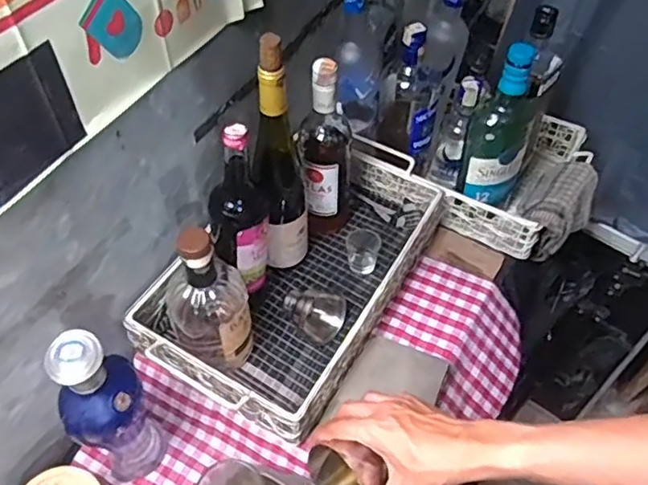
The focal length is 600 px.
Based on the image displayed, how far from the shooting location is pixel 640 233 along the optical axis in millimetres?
1078

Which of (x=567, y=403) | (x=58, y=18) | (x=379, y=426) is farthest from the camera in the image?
(x=567, y=403)

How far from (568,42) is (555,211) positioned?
31.9cm

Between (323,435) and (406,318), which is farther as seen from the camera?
(406,318)

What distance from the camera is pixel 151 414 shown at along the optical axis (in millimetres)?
782

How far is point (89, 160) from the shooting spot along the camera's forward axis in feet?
1.946

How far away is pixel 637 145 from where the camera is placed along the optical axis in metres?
1.009

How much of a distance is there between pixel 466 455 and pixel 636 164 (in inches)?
29.05

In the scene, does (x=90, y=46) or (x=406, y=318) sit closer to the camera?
(x=90, y=46)

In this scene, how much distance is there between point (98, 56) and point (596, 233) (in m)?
0.913

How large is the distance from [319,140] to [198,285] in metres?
0.262

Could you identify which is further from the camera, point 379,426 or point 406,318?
point 406,318

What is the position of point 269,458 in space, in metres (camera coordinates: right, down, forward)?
(-0.066, 0.262, 0.734)

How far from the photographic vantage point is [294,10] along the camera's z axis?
810 millimetres

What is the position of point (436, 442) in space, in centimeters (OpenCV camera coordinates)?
(9.7, 17.3, 52.2)

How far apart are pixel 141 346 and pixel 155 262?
0.106 meters

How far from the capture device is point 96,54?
54.2 cm

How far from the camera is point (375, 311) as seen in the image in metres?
0.776

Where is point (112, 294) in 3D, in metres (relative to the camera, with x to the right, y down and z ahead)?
(-0.249, 0.061, 0.713)

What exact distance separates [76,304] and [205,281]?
0.476 ft

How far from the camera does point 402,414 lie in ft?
1.806

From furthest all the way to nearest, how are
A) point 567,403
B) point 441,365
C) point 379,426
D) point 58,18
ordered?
point 567,403, point 441,365, point 379,426, point 58,18

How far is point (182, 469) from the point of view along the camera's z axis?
0.744 m
